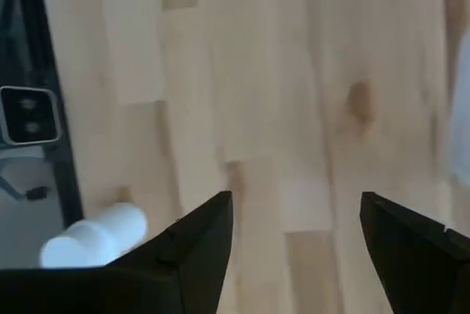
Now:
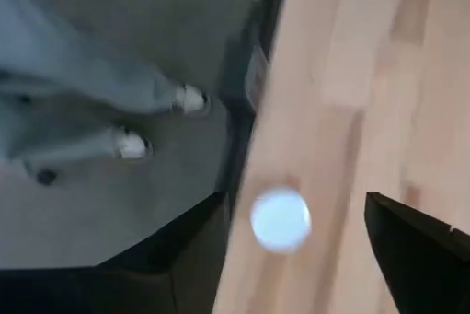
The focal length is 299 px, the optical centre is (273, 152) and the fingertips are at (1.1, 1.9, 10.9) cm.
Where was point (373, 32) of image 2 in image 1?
[146, 13]
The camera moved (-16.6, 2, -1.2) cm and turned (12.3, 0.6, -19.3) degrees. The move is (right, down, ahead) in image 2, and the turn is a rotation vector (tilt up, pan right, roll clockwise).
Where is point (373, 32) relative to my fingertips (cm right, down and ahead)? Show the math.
Same point in image 1: (146, 13)
Lens distortion: small
Without the rotation = (146, 13) rotated by (-12.3, -0.6, 19.3) degrees = (192, 53)
Parallax in x = 192 − 373 = -181 px
Pixels from centre = 192 − 273 = -81 px
Depth = (focal length × move right − pixels from centre × move ahead) ÷ parallax = (299 × (-16.6) − (-81) × (-1.2)) ÷ (-181) = (-4963.4 − 97.2) ÷ (-181) = -5060.6 ÷ (-181) = 28.0 cm
Right of the camera = (x − centre x) × depth ÷ focal length = (373 − 273) × 28.0 ÷ 299 = 9.4 cm
Down from the camera = (y − centre y) × depth ÷ focal length = (32 − 152) × 28.0 ÷ 299 = -11.2 cm
From the fingertips = (right, down, depth) − fingertips = (9.4, -11.2, 28.0) − (1.1, 1.9, 10.9) = (8.3, -13.1, 17.1) cm
Between the fingers? no
